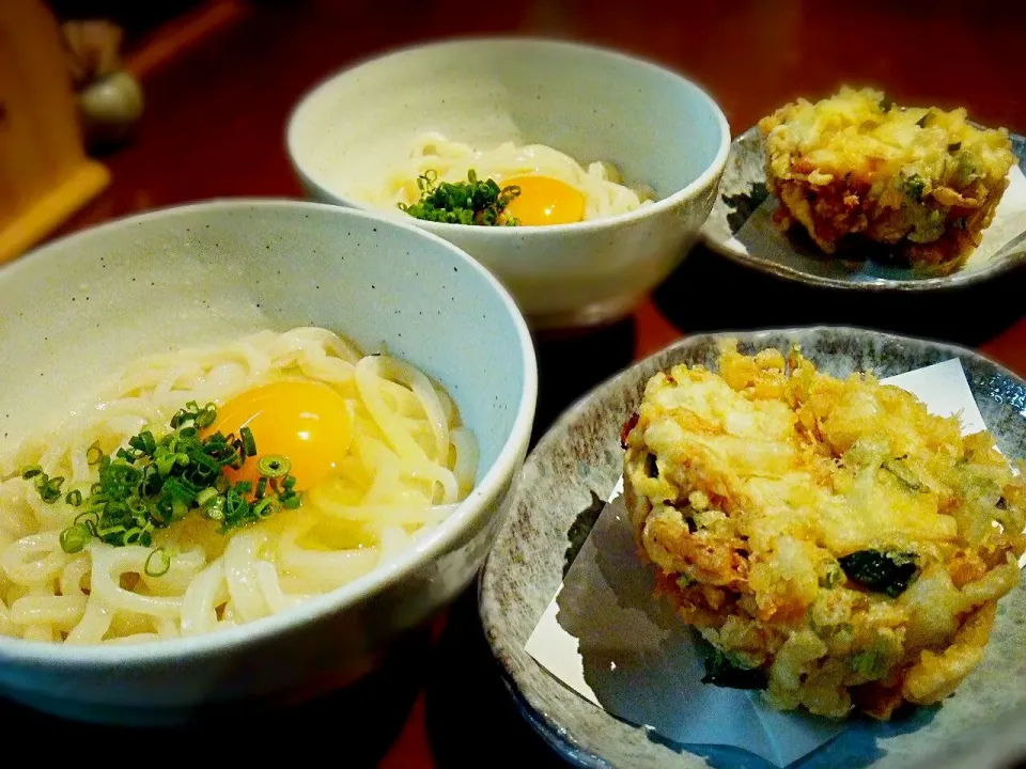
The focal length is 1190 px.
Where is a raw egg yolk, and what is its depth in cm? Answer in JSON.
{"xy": [290, 428], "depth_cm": 35.5}
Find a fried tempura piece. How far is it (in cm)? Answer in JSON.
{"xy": [885, 175], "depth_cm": 44.0}
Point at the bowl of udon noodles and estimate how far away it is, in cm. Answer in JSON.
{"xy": [523, 162], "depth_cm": 47.3}
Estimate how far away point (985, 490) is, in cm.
32.2
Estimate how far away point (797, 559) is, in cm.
31.2
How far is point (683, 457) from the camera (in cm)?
32.9
